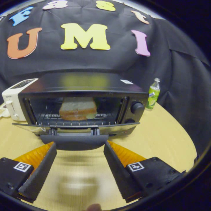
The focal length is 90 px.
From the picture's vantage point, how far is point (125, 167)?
7.6cm

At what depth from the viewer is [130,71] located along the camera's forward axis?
691 millimetres

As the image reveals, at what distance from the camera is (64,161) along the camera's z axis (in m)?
0.20

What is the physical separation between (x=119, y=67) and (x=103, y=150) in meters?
0.63

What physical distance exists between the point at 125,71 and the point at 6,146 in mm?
862

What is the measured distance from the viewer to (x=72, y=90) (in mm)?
185

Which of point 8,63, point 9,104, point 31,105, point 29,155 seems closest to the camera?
point 29,155

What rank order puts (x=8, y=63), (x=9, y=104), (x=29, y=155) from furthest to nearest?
(x=8, y=63) → (x=9, y=104) → (x=29, y=155)

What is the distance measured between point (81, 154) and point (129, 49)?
2.645 ft

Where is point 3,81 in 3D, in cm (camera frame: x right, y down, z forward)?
(-75.5, -23.3, 36.3)

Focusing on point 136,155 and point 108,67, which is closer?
point 136,155

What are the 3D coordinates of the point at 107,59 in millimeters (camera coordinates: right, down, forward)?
(39, -374, 600)

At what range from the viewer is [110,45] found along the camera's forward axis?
56.3 cm

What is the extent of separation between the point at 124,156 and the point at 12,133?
0.39 metres

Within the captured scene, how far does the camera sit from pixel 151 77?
2.537ft

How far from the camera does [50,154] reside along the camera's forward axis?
3.76 inches

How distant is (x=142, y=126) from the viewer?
382 mm

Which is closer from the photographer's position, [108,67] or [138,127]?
[138,127]

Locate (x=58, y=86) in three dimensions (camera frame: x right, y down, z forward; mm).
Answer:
(-109, -54, 202)

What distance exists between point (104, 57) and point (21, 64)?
23.72 inches

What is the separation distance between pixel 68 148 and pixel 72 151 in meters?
0.12

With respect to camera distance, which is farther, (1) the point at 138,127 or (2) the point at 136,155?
(1) the point at 138,127

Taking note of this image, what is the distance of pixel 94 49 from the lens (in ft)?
1.78
